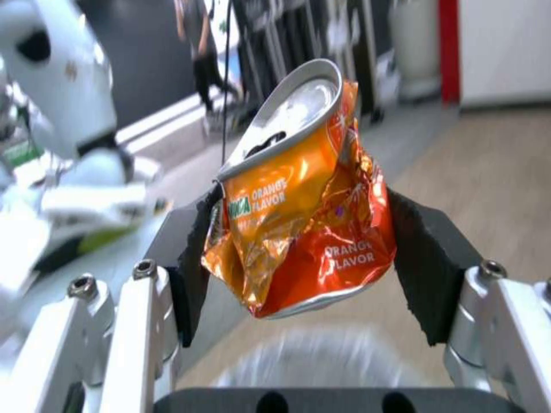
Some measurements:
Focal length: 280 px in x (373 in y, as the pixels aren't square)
The estimated distance from the surface at (371, 122) to the surface at (73, 92) is 4.8 feet.
In camera coordinates, the surface at (371, 122) has a depth of 5.5 feet.
Of the surface at (222, 297) and the surface at (532, 54), the camera is farther from the surface at (532, 54).
